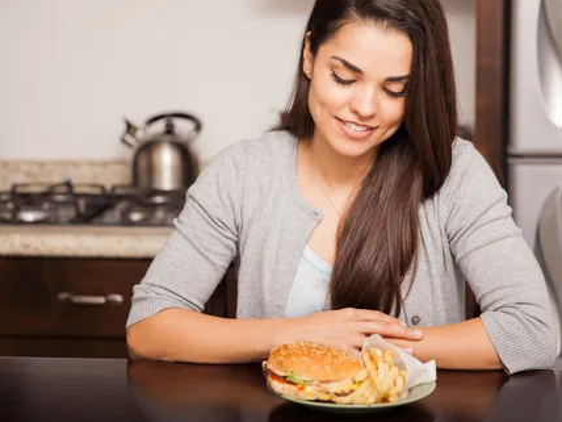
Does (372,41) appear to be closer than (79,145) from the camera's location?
Yes

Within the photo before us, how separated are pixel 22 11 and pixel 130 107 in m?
0.43

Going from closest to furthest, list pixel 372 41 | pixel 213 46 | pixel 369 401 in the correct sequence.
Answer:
1. pixel 369 401
2. pixel 372 41
3. pixel 213 46

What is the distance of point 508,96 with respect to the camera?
2.83 meters

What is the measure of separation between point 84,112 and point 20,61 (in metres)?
0.25

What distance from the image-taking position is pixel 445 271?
1.97 meters

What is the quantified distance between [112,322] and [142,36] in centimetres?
96

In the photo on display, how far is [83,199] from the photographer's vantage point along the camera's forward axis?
3.17 metres

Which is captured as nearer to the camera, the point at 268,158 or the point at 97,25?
the point at 268,158

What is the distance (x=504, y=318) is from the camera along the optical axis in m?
1.76

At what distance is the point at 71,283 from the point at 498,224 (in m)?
1.30

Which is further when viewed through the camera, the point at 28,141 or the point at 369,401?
the point at 28,141

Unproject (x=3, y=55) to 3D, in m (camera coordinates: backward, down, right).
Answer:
(-3.42, -0.47, -0.84)

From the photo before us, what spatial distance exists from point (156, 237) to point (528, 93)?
0.96 m

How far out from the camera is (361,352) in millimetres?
1564

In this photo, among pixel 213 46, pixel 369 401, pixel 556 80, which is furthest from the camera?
pixel 213 46

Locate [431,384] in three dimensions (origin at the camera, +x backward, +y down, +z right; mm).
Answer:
(-1536, 234, 203)

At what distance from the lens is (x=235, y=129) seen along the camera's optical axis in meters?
3.37

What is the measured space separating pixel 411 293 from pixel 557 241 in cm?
95

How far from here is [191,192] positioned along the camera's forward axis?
1.97 meters

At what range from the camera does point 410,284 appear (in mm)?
1942

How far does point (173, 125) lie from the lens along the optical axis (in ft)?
10.6

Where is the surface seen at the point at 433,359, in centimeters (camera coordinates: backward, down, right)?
(-169, 22, 23)
